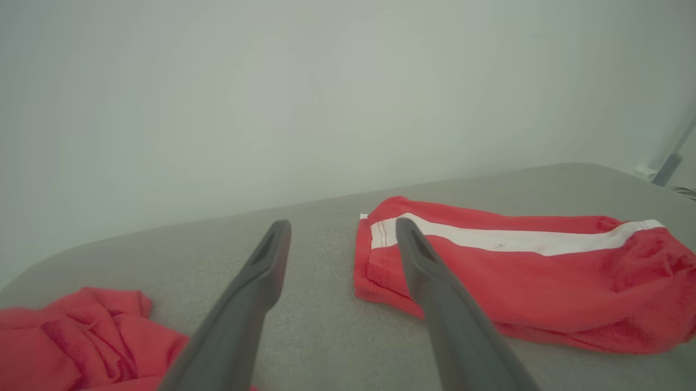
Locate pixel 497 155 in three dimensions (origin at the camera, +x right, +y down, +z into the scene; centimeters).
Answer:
(40.7, -14.7, 72.0)

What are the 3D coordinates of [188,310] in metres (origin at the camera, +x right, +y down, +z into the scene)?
(-0.148, 0.095, 0.244)

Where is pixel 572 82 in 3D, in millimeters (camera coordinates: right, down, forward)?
(586, -331, 670)

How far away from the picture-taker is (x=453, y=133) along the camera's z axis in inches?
25.43

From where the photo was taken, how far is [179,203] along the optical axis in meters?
0.537

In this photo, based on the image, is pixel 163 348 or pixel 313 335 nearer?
pixel 163 348

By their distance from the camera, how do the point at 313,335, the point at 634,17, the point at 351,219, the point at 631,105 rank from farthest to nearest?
the point at 631,105 → the point at 634,17 → the point at 351,219 → the point at 313,335

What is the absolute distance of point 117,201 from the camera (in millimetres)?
499

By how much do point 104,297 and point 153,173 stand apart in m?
0.335

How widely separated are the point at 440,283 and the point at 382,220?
24.5cm

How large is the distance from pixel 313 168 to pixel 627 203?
22.45 inches

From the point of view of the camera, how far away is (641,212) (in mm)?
400

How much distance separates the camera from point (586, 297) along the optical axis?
0.205 m

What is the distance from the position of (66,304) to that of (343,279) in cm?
24.4

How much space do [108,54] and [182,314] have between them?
422 mm

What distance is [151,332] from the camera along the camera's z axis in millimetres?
195

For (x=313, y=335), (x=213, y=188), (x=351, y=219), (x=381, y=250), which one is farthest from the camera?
(x=213, y=188)

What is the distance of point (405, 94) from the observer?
56.3cm

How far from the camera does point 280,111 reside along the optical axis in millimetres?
506

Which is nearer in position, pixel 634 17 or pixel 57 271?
pixel 57 271

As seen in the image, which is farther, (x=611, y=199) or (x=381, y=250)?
(x=611, y=199)

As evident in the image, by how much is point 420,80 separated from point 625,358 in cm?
53.4

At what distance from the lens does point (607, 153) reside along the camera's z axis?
0.843m
